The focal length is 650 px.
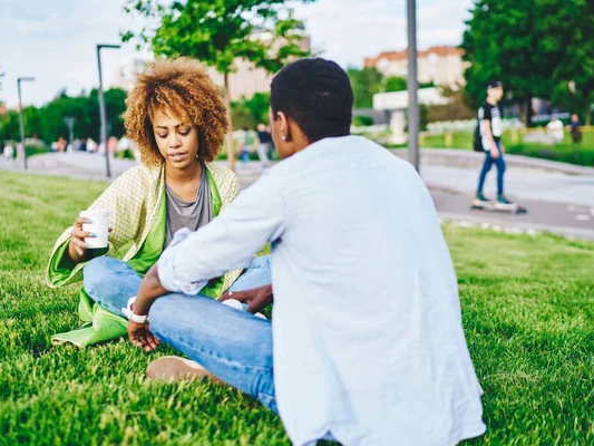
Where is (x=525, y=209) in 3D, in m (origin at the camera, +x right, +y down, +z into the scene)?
(3.73, -0.23, 10.70)

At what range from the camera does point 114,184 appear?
3.20m

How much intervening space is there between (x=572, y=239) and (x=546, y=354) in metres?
5.44

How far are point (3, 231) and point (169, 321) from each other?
518cm

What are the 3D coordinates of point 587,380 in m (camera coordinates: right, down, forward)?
(1.36, 0.74, 3.06)

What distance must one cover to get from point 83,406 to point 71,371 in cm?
46

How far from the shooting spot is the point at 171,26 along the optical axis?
1197 centimetres

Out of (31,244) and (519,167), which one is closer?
(31,244)

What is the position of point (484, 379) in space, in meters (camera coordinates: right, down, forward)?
(0.86, 0.72, 3.02)

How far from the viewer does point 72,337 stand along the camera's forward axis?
9.96ft

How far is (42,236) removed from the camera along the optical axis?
6.59m

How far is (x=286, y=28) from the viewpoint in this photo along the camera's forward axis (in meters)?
12.2

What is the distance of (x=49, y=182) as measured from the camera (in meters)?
15.8

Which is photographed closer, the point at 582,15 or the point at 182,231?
the point at 182,231

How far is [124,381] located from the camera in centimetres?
253

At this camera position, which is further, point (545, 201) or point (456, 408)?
point (545, 201)

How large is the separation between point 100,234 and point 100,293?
1.10 ft

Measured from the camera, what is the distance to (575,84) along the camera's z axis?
42077 mm

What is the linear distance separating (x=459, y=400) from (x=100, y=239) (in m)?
1.56

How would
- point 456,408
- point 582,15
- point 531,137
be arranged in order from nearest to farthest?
point 456,408 < point 531,137 < point 582,15

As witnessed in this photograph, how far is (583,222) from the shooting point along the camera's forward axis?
373 inches

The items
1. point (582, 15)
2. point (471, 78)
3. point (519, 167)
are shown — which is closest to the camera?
point (519, 167)

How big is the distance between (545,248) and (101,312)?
606cm
